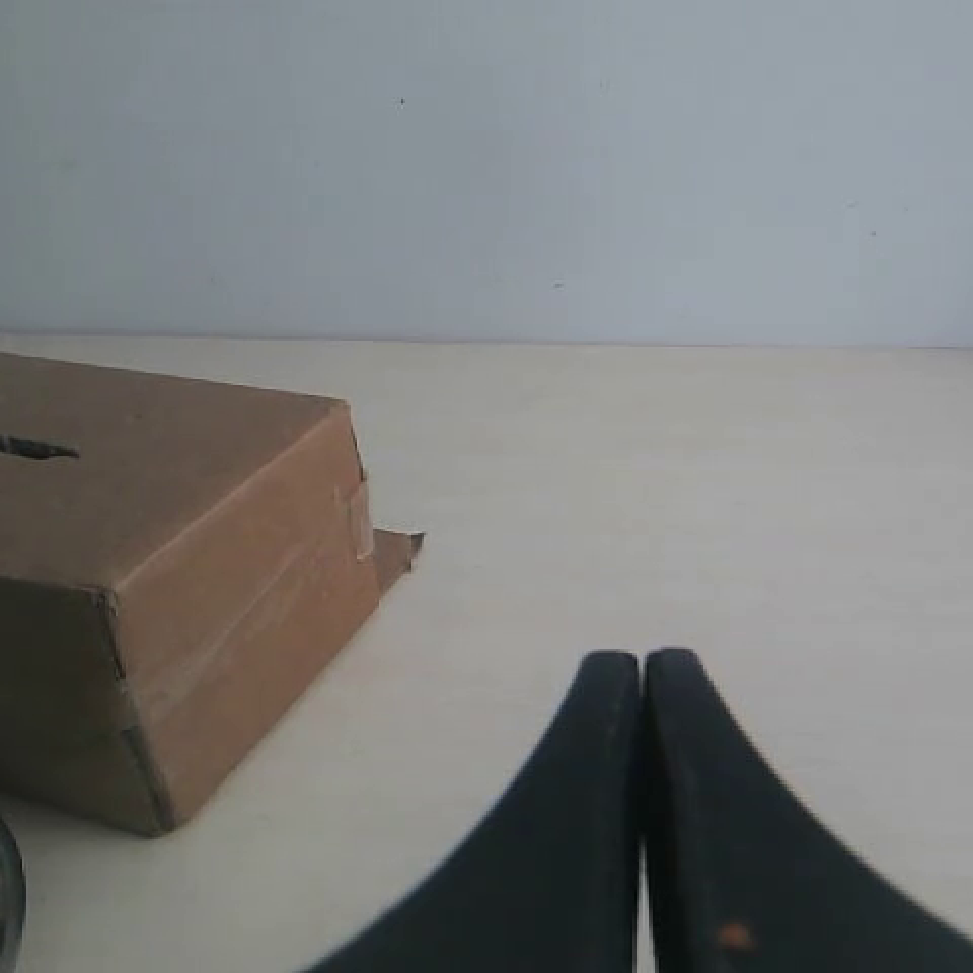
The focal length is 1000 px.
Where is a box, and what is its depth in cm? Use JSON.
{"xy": [177, 586], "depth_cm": 31.7}
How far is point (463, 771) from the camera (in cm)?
36.5
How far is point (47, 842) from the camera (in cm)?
34.2
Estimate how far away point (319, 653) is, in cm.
40.5
